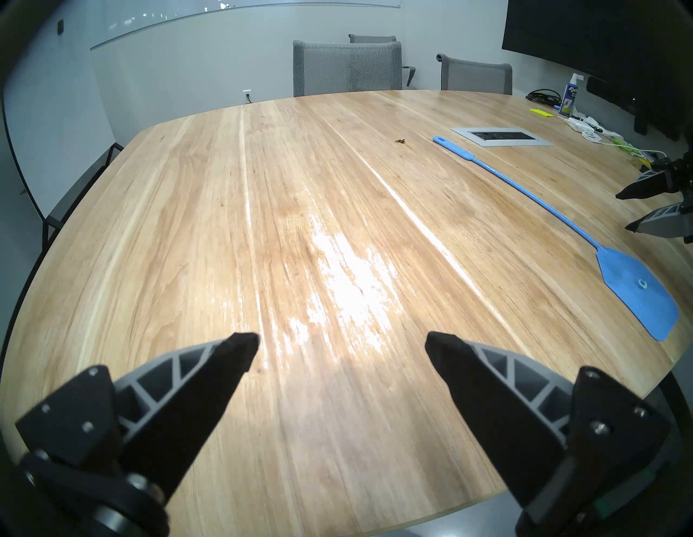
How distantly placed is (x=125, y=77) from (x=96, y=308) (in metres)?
2.703

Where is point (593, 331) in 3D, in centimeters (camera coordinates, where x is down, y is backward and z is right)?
(6.0, -20.3, 22.8)

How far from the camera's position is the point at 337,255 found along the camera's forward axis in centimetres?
27.5

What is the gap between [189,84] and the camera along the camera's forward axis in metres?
1.945

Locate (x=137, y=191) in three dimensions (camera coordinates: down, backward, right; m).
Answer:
(-0.124, -0.387, -0.341)

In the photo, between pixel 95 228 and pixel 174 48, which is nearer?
pixel 95 228

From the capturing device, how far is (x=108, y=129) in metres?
1.763

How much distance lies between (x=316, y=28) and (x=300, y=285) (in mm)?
2650

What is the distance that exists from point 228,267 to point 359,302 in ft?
0.453

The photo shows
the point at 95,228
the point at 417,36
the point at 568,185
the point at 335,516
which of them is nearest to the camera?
the point at 335,516

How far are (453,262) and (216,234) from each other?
267 millimetres

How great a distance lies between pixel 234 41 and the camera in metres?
1.832

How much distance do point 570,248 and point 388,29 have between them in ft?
9.062

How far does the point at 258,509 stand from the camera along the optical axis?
12.5 cm

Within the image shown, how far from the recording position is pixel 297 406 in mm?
169

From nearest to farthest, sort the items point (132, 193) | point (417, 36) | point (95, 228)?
point (95, 228), point (132, 193), point (417, 36)

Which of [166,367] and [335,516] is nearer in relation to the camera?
[166,367]

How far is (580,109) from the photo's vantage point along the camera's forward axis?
36.33 inches

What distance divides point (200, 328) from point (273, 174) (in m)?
0.281

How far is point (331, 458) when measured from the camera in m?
0.147

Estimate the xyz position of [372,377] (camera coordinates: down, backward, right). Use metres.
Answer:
(0.079, -0.183, 0.020)

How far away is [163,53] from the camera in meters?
1.701

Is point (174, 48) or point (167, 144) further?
point (174, 48)
